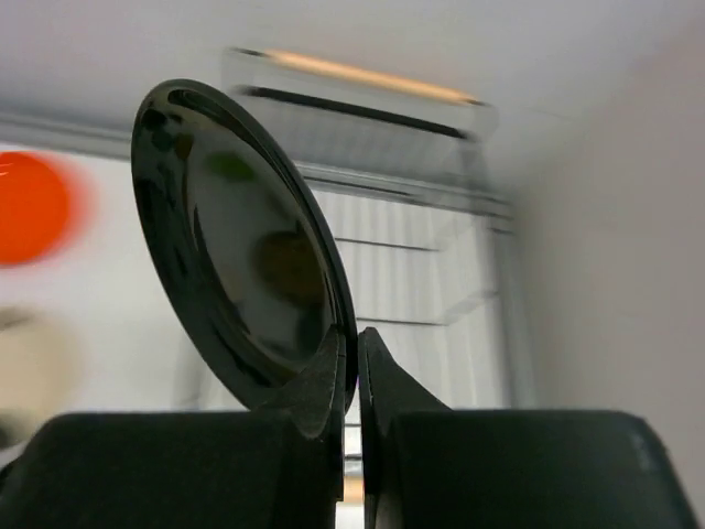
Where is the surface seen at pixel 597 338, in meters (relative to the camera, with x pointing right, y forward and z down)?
(0.317, 0.576, 0.092)

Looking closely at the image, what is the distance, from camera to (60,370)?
0.47 meters

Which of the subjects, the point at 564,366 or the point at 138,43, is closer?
the point at 138,43

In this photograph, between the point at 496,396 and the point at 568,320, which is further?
the point at 568,320

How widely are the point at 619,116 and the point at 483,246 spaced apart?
0.811ft

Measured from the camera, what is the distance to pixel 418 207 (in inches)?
26.18

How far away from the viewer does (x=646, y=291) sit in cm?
51.0

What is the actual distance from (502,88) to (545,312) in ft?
1.09

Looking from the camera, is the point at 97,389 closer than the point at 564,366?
Yes

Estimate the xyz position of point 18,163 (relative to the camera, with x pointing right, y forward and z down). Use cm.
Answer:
(-42.9, 53.6, -13.3)

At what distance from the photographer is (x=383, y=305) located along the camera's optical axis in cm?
58.8

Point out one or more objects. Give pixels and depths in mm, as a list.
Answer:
- rack [419, 265]: 626 mm
- plate [237, 252]: 187 mm

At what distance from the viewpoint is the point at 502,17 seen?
457 millimetres

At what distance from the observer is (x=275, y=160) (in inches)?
5.28

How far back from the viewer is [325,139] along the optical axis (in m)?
0.61

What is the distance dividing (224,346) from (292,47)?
412mm

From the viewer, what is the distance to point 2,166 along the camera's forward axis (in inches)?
20.83

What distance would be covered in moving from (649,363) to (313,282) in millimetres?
494
